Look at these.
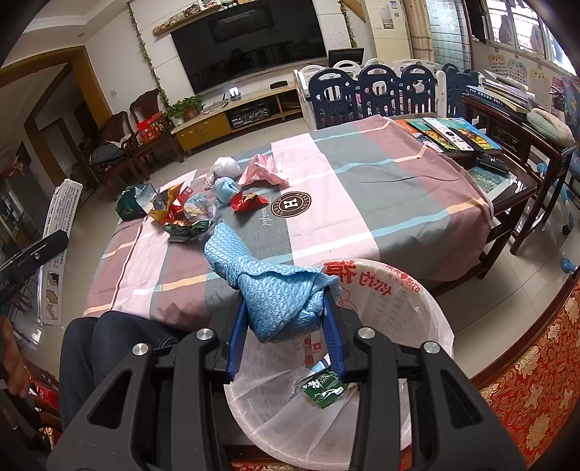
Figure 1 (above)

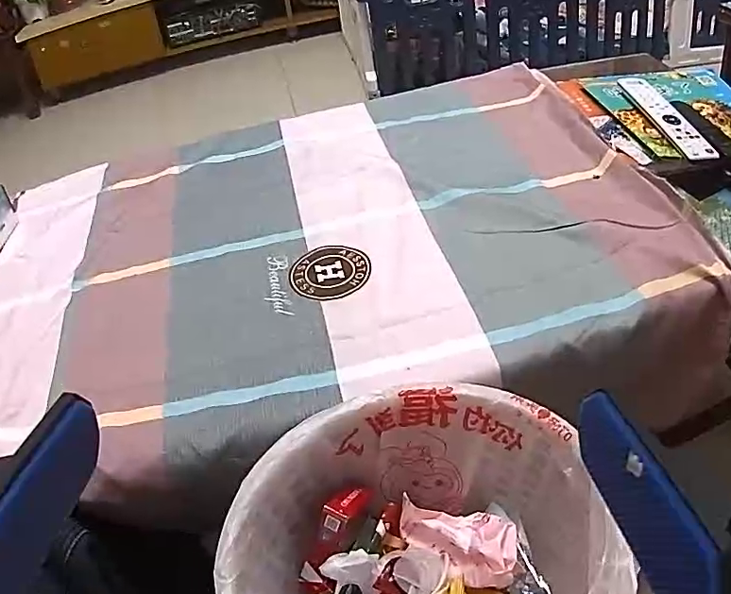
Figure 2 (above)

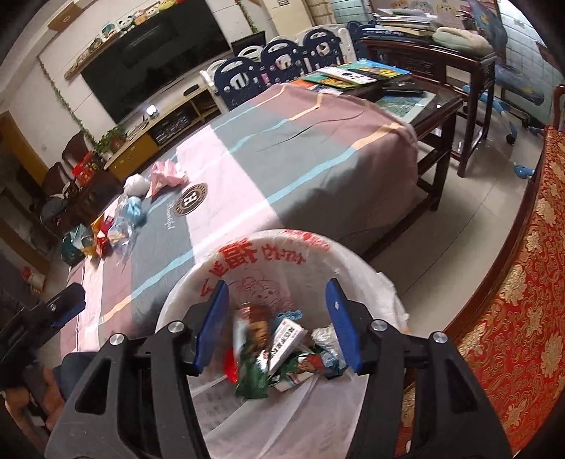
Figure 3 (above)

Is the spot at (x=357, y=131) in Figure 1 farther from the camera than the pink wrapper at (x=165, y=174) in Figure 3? Yep
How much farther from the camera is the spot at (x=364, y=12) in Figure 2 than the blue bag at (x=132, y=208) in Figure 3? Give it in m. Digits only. 1.244
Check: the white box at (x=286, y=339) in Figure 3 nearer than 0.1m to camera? Nope
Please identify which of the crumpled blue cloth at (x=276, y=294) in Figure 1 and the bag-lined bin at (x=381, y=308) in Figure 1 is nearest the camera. crumpled blue cloth
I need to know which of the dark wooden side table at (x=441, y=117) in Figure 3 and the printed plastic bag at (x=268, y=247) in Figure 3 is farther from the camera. dark wooden side table
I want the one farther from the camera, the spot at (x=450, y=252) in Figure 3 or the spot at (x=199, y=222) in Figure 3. spot at (x=450, y=252) in Figure 3
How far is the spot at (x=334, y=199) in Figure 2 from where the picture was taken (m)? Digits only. 0.676
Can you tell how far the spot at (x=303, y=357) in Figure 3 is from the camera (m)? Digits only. 0.274
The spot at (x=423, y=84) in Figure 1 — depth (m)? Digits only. 1.246
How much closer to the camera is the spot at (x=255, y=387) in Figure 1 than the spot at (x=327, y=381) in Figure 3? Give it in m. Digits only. 0.040
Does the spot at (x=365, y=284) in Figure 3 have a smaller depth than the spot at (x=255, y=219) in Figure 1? Yep
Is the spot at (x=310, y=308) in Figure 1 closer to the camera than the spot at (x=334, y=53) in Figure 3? Yep
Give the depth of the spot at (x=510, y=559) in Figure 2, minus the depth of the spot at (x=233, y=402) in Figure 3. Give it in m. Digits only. 0.146
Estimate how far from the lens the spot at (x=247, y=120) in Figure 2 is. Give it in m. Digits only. 1.937
